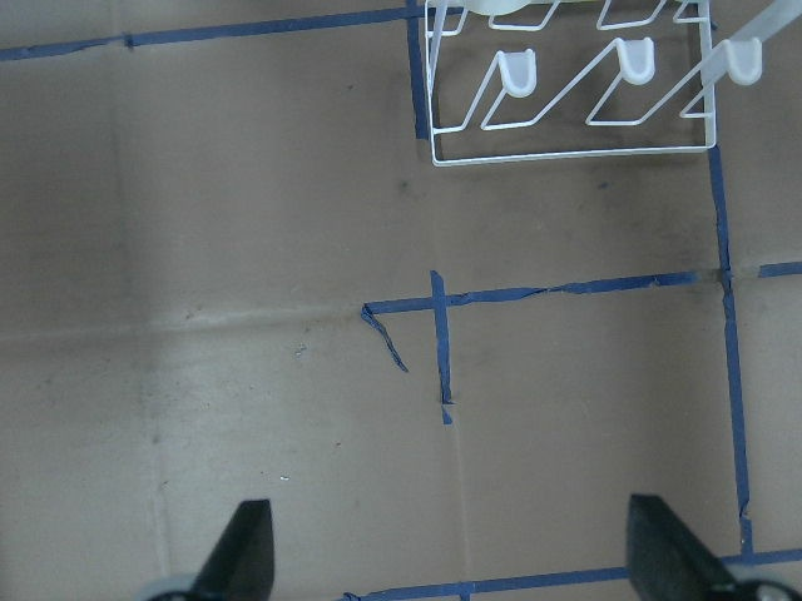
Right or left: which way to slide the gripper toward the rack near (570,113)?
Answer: right
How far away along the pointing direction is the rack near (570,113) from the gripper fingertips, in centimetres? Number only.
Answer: 34.3
